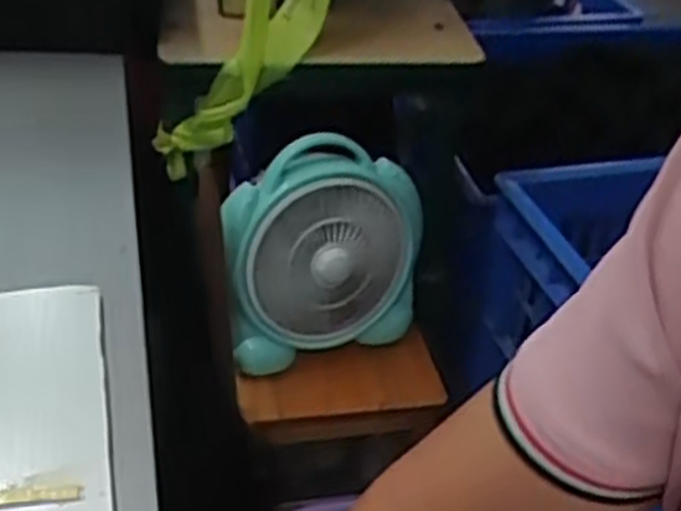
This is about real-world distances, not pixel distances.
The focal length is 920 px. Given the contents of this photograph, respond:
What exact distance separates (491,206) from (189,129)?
1.233 ft

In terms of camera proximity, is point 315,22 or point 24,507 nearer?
point 24,507

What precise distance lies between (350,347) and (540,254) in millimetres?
232

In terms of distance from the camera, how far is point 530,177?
1.019 m

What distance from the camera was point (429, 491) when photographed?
1.235ft

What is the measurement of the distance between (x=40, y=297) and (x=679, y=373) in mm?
418

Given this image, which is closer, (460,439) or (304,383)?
(460,439)

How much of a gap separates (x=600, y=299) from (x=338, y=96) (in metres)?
0.708

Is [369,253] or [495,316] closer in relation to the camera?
[369,253]

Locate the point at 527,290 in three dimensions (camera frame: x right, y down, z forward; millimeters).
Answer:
(213, 40, 1053)

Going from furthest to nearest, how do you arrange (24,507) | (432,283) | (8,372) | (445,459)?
(432,283) → (8,372) → (24,507) → (445,459)

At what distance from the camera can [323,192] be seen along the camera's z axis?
3.135 feet

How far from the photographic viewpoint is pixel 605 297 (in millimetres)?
333

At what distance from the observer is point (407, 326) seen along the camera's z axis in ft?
3.508

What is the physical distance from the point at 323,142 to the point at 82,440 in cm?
38.4

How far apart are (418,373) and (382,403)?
7.0 centimetres

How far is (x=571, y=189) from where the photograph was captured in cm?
106.1

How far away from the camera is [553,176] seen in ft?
3.366

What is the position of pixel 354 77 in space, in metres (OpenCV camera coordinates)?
(0.015, -0.192, 0.995)

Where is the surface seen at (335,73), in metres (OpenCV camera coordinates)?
(-0.005, -0.191, 0.968)

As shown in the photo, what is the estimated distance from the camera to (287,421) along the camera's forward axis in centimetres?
94.8

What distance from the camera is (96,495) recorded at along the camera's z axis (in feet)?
1.523

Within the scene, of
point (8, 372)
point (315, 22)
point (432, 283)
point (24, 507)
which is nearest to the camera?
point (24, 507)
